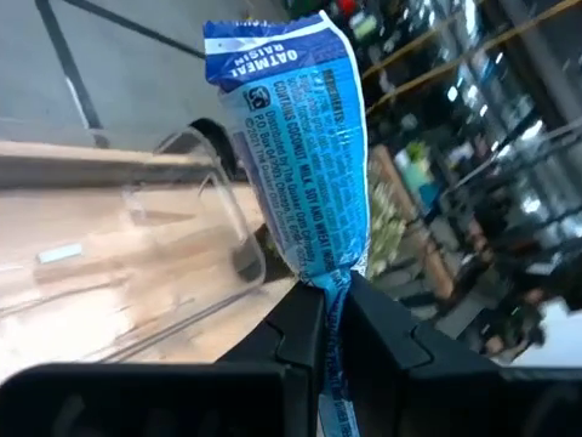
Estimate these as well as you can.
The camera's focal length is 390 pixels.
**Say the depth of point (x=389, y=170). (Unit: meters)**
1.895

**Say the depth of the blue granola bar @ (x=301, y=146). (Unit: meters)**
0.086

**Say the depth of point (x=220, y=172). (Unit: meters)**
0.579

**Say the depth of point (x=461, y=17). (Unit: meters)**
3.570

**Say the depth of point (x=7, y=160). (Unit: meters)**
0.311

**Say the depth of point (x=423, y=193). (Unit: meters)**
1.950

